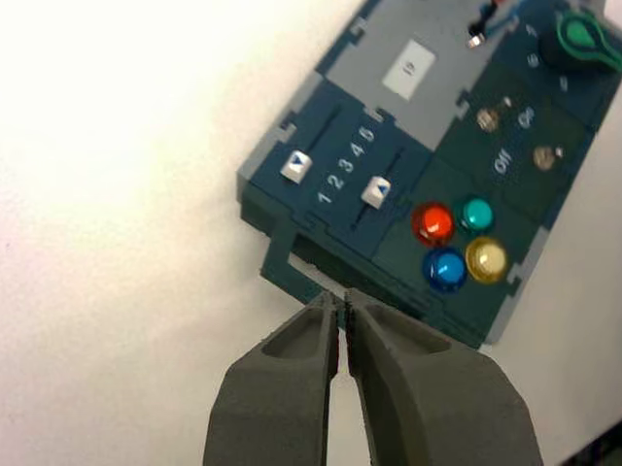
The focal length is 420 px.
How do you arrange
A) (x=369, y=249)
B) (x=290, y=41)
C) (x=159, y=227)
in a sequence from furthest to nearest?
(x=290, y=41)
(x=159, y=227)
(x=369, y=249)

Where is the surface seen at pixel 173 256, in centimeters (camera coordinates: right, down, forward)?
(-11.4, 2.0, 35.0)

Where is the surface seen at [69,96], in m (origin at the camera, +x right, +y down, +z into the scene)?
(-0.208, -0.118, 0.359)

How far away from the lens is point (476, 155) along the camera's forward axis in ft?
1.038

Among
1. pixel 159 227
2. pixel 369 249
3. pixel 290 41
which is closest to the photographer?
pixel 369 249

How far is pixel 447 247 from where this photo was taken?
295mm

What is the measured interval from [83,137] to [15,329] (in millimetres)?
163

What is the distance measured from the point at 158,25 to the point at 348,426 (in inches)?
15.47

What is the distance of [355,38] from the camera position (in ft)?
1.041

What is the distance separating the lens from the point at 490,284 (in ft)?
0.980

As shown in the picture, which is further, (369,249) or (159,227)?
(159,227)

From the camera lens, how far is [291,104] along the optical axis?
0.981 feet

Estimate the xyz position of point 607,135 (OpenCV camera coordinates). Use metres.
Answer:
(0.317, -0.105, 0.445)

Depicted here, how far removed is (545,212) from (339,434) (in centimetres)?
24.1

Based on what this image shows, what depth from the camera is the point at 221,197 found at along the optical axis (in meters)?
0.366

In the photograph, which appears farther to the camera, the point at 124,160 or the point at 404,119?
the point at 124,160

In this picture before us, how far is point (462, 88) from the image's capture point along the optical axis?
1.067ft

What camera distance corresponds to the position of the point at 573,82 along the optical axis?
1.130 ft

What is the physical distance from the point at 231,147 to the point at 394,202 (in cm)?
16.0

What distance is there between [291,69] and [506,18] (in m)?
0.189

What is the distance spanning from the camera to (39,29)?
0.365m

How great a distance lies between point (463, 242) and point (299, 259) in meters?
0.131

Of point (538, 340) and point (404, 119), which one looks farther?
point (538, 340)
